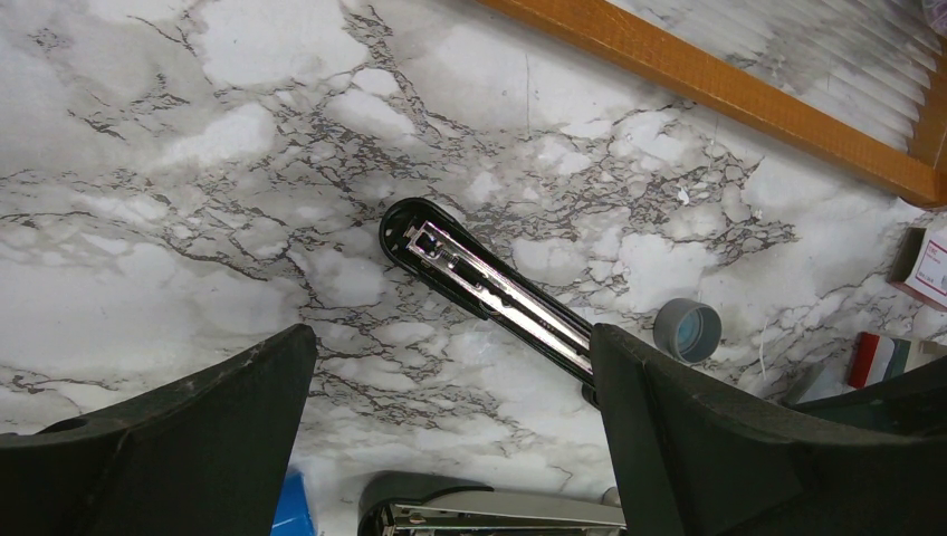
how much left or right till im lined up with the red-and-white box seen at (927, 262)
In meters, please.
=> 0.304 meters to the right to line up with the red-and-white box seen at (927, 262).
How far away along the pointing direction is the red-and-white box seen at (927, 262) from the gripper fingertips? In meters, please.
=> Still 0.124 meters.
